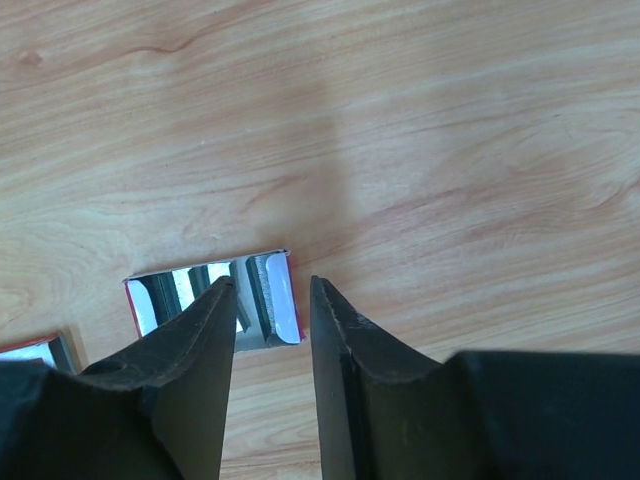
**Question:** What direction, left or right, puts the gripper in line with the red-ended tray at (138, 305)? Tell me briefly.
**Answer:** Left, I think.

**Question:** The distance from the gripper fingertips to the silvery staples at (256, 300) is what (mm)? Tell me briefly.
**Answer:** About 25 millimetres straight-line.

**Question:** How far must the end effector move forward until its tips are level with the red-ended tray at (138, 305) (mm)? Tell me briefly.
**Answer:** I'd say 9 millimetres.

